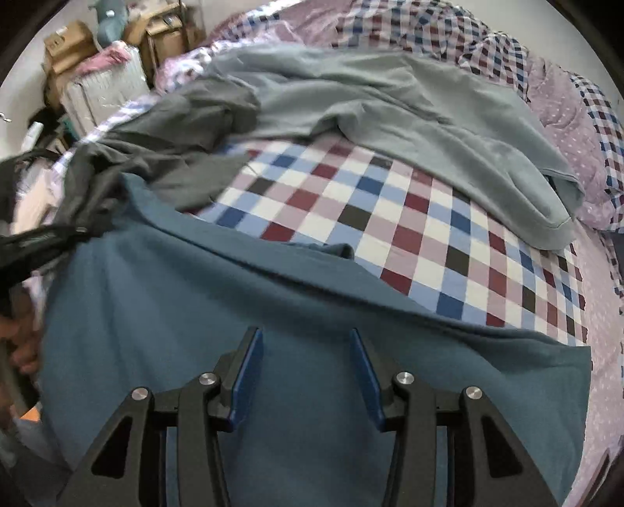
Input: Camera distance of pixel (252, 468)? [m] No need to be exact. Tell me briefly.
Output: 0.09 metres, roughly.
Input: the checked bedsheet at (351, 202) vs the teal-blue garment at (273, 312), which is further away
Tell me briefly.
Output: The checked bedsheet lies farther out.
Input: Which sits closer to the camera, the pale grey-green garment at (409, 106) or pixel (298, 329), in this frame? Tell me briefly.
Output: Looks like pixel (298, 329).
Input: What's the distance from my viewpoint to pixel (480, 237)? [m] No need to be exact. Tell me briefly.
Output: Estimated at 0.19 metres.
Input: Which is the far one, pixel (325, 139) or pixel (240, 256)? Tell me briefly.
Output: pixel (325, 139)
